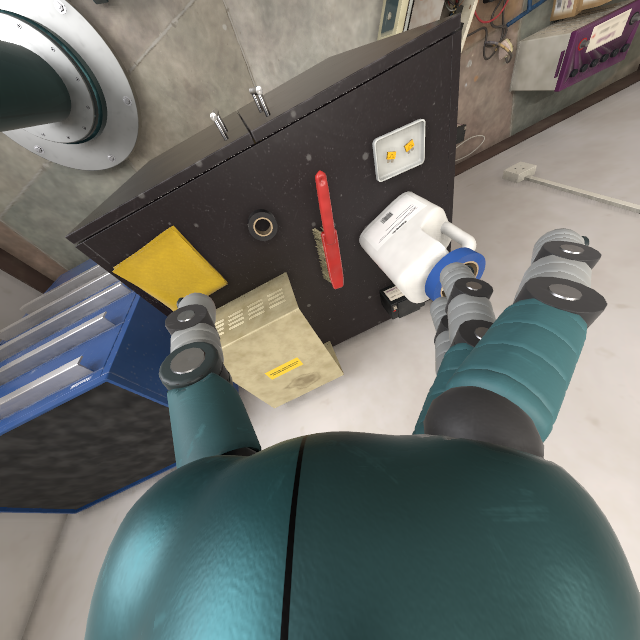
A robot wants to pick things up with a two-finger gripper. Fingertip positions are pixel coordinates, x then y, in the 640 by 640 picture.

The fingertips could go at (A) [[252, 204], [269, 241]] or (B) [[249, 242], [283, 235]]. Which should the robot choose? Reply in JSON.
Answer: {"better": "A", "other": "slips"}

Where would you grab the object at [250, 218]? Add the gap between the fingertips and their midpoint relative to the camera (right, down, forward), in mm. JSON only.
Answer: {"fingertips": [[244, 228], [280, 219]], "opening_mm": 81, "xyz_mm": [-127, -211, 523]}

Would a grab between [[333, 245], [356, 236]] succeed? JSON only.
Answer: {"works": false, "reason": "finger_hits_object"}

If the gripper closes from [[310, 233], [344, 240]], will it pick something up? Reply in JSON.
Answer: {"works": true}

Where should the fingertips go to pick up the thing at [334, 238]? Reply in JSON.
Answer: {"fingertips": [[316, 240], [339, 232]]}

